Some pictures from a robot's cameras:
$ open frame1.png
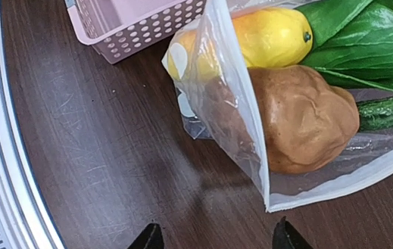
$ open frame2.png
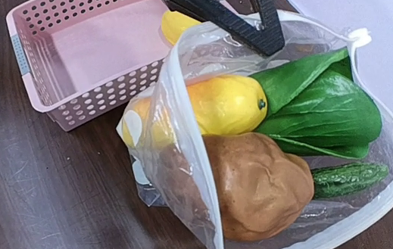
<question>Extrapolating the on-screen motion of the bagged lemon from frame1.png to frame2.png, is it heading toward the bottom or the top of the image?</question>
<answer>The bottom.</answer>
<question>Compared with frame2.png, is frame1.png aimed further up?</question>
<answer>No.</answer>
